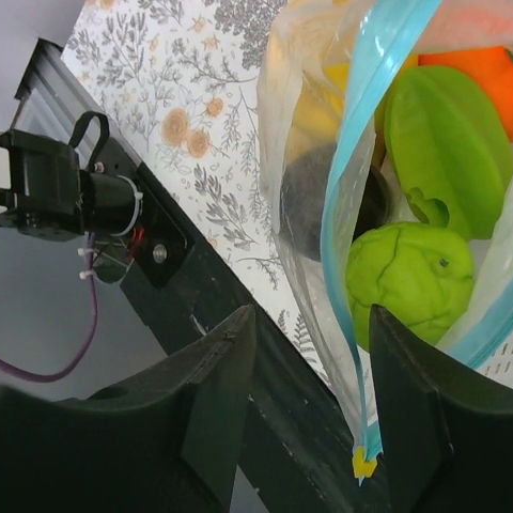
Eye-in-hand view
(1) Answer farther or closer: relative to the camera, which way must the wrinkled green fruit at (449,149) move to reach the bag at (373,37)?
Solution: Closer
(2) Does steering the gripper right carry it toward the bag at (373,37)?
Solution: Yes
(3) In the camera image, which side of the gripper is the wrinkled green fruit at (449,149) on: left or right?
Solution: Right
